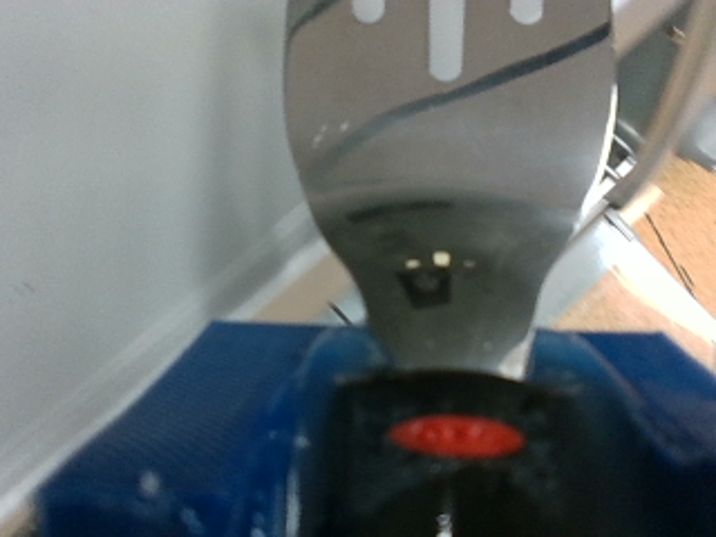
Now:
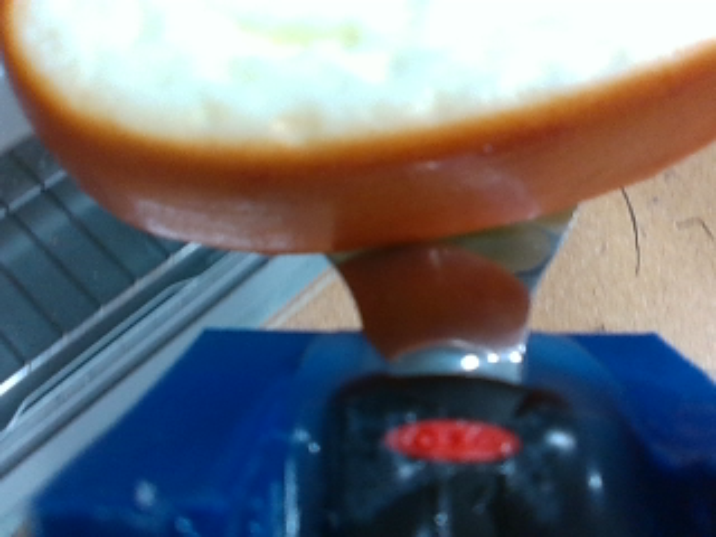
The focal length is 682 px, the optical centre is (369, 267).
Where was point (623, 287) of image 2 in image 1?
out of view
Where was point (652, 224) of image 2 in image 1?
out of view
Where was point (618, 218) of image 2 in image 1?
out of view
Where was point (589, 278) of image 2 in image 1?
out of view
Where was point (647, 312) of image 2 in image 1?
out of view
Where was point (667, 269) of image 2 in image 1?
out of view
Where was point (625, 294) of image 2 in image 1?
out of view
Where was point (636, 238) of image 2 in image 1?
out of view
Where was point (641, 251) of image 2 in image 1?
out of view
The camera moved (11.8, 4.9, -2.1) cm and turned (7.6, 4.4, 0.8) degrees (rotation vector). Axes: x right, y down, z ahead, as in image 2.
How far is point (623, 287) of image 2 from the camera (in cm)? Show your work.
In image 1: out of view, so can't triangulate
Estimated depth ≈ 46.0 cm
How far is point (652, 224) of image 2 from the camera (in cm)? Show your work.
In image 1: out of view, so can't triangulate
Estimated depth ≈ 48.4 cm
